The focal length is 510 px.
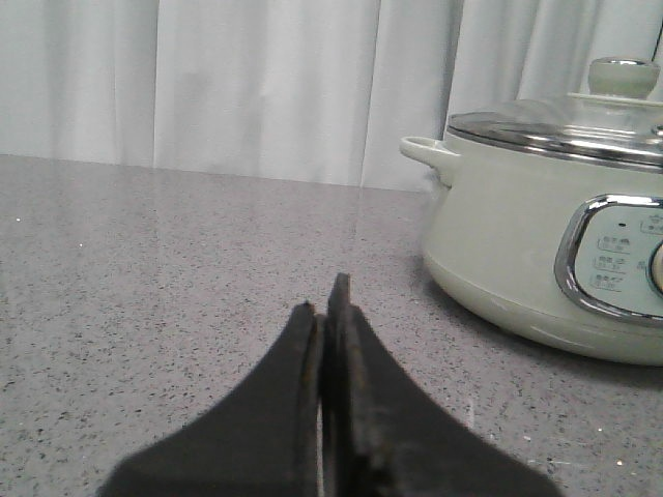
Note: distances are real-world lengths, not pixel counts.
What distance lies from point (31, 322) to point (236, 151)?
0.48 meters

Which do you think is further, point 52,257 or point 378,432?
point 52,257

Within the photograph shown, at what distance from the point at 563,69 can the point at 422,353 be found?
1.921 feet

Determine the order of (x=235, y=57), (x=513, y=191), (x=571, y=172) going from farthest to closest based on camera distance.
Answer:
(x=235, y=57), (x=513, y=191), (x=571, y=172)

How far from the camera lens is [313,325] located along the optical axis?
0.365ft

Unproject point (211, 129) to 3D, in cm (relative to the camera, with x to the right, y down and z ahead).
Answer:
(-17.8, -14.2, 75.3)

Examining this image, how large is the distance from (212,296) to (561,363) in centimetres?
24.5

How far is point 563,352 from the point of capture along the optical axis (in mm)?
346

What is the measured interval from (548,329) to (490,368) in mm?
44

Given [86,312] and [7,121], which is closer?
[86,312]

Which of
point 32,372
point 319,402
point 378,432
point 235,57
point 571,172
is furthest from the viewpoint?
point 235,57

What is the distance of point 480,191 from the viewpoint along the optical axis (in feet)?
1.12

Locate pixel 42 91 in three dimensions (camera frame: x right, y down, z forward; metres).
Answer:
(-0.411, -0.190, 0.727)

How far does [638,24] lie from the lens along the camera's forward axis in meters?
0.71

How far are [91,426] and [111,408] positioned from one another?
0.045 feet

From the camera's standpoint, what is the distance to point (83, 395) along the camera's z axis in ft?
0.85

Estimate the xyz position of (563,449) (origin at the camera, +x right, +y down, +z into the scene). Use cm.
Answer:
(11.4, 11.1, 25.3)

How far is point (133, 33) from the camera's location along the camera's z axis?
0.70 meters

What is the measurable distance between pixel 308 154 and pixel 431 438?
0.72m

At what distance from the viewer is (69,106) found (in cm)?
73.5

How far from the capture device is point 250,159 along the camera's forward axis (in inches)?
30.40

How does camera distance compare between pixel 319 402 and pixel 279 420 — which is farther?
pixel 319 402

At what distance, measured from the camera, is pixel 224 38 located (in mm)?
712
